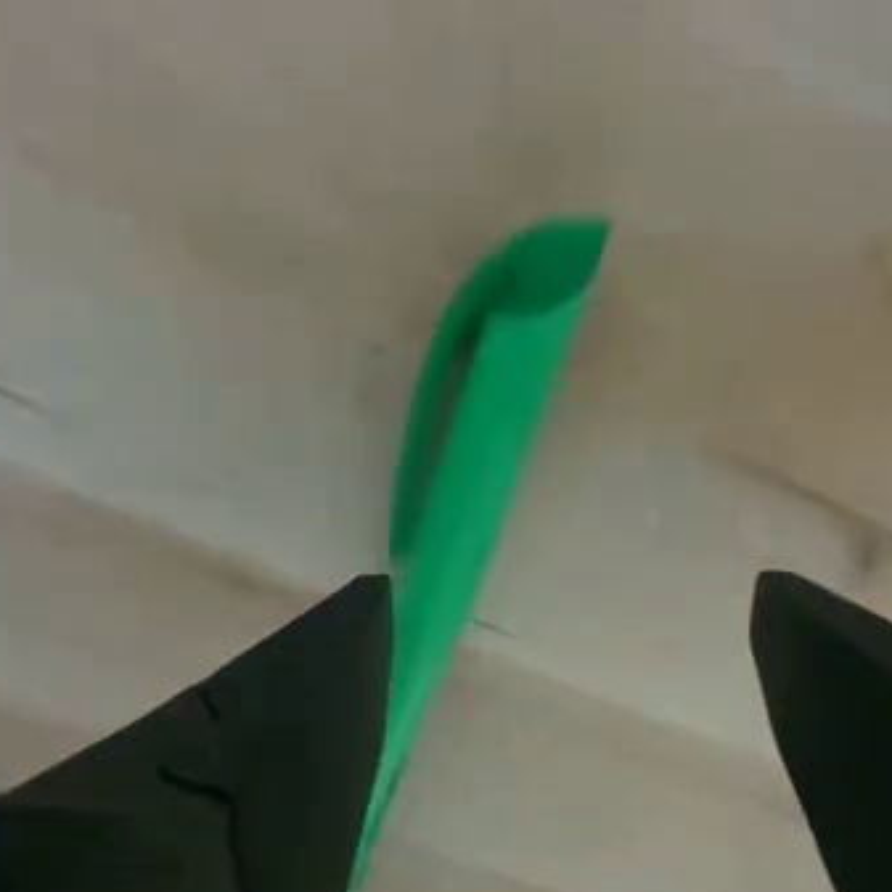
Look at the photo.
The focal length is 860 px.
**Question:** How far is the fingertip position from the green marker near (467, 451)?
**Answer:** 1.4 in.

